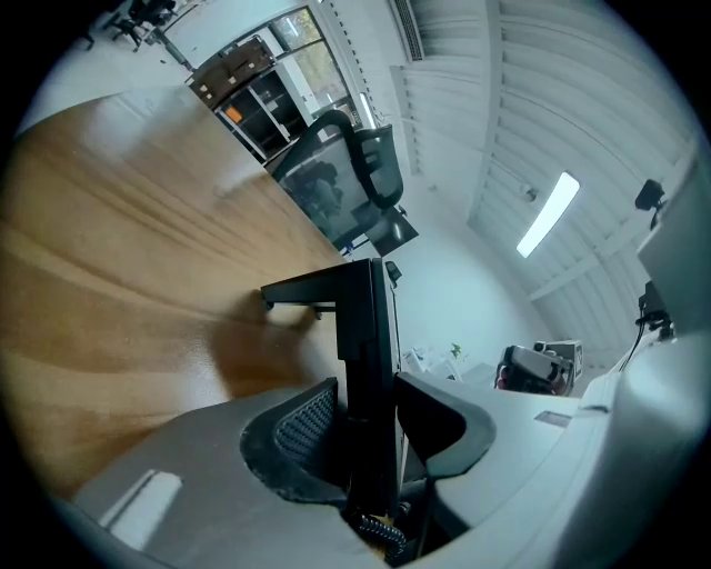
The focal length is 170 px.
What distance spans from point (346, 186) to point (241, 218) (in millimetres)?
477

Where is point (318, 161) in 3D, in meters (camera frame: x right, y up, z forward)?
(-0.111, 0.352, 0.404)

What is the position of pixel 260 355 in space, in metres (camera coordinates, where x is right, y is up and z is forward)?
(-0.062, -0.044, 0.095)

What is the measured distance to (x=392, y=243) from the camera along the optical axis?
2.371 m

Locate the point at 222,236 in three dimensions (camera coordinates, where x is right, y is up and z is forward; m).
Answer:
(-0.107, 0.040, 0.110)

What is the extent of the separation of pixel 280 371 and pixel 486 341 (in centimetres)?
285.2

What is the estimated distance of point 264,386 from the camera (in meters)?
0.084

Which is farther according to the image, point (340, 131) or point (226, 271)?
point (340, 131)

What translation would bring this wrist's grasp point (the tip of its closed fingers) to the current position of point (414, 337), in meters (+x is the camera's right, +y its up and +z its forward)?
(0.839, -0.705, 2.236)

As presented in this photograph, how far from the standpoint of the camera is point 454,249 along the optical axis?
2.502 meters

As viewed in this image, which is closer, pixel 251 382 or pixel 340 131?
pixel 251 382

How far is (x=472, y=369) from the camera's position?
2.000 meters

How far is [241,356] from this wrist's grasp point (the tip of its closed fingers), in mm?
81

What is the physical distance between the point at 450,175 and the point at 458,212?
0.707m

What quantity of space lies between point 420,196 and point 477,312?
93.35 inches

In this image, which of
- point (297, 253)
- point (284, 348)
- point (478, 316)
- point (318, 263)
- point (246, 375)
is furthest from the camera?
point (478, 316)

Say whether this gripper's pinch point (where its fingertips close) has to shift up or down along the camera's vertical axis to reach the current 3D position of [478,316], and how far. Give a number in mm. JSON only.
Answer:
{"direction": "down", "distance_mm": 397}

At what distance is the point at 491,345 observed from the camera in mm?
2012

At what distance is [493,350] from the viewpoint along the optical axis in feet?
6.502

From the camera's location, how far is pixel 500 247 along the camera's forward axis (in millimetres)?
2115

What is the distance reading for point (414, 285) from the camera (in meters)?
2.533

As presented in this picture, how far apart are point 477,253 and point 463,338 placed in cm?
137.3

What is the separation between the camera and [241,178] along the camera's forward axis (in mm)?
180

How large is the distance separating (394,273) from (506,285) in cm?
182.2

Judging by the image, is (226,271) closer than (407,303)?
Yes

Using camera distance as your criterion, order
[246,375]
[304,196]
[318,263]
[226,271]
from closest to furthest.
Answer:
[246,375] → [226,271] → [318,263] → [304,196]

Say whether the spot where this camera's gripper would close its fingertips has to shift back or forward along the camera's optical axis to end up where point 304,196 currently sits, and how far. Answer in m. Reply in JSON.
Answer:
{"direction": "forward", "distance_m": 0.360}
